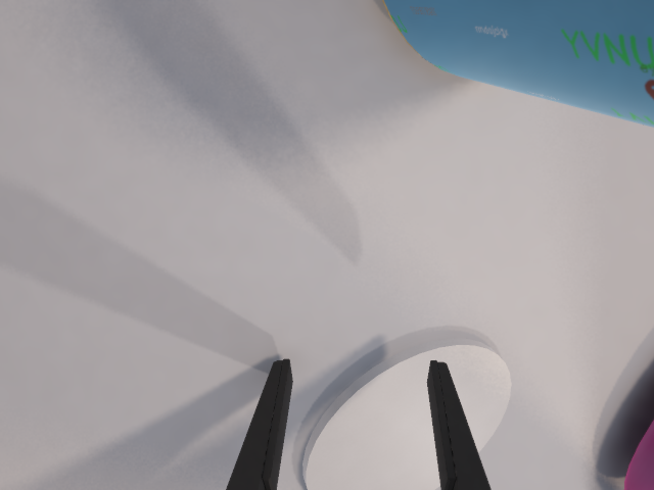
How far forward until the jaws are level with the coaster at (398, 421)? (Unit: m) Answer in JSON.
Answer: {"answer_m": 0.009}
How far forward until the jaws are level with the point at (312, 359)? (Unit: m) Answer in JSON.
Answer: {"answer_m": 0.006}
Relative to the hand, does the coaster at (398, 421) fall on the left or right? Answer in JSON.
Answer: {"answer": "right"}
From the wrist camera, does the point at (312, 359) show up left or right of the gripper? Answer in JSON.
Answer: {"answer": "left"}
